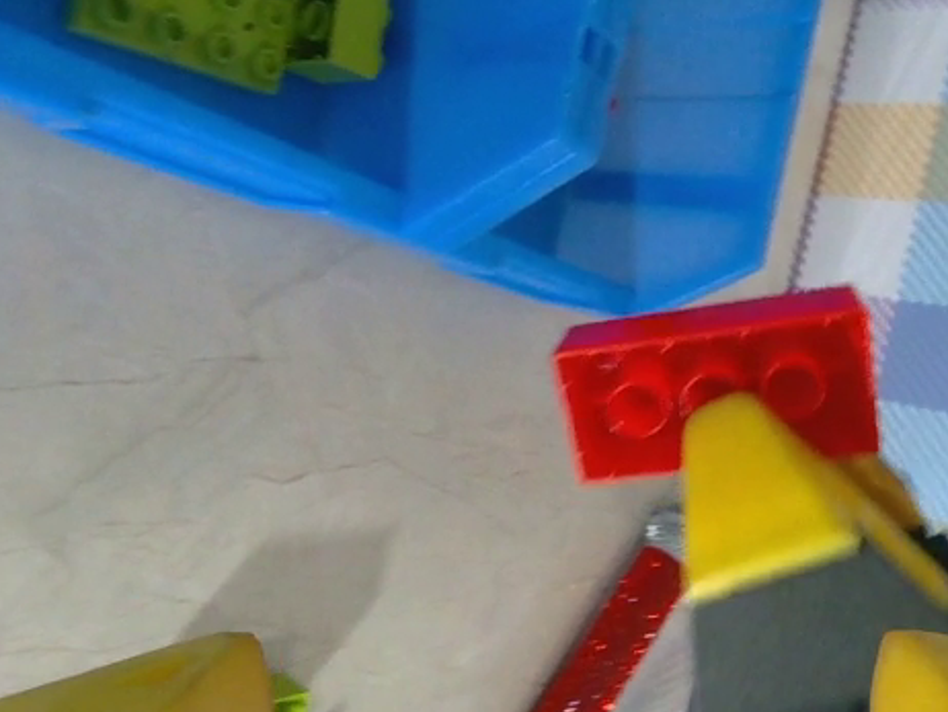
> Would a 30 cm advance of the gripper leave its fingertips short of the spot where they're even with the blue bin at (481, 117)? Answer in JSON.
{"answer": false}
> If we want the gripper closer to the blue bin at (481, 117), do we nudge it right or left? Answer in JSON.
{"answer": "left"}
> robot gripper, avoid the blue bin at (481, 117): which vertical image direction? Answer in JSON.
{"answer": "down"}
